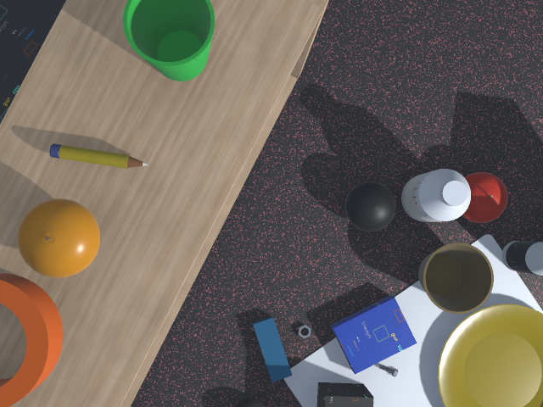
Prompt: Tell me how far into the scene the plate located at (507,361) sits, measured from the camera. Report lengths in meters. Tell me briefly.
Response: It's about 0.959 m away.

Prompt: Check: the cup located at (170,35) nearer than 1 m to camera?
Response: yes

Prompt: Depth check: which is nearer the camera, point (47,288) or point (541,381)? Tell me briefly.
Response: Looks like point (47,288).

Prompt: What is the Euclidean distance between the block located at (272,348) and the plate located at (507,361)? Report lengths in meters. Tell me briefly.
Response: Best guess: 0.322 m.

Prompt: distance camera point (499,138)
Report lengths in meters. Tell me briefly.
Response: Its depth is about 0.976 m.

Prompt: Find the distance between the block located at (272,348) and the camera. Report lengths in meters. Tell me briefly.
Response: I'd say 0.934 m.

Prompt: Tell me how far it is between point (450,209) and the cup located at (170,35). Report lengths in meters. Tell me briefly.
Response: Estimated: 0.408 m.

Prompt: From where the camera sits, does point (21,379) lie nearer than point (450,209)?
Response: yes

